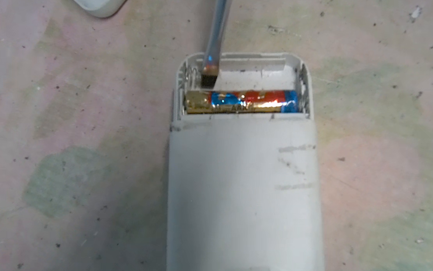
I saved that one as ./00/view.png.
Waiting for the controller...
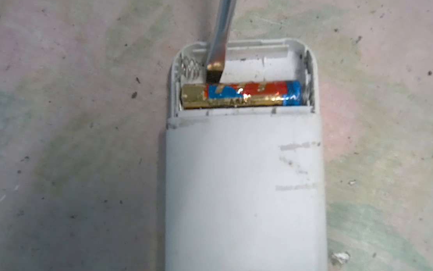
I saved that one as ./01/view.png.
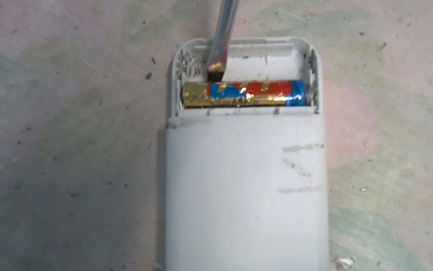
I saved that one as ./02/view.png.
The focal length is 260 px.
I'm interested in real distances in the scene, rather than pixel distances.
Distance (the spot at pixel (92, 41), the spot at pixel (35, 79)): 0.027 meters.
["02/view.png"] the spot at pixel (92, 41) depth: 0.115 meters.
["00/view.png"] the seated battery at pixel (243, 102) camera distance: 0.101 meters.
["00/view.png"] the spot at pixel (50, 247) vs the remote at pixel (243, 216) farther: The spot at pixel (50, 247).
